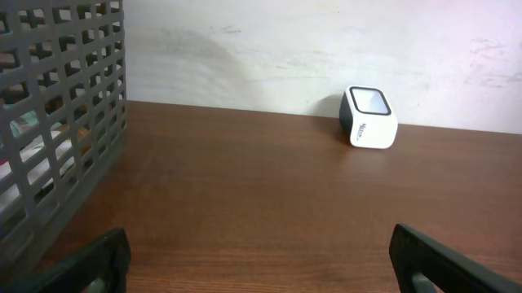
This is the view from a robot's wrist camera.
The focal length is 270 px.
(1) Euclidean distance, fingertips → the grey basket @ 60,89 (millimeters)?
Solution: 256 millimeters
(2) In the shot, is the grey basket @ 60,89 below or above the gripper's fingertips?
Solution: above
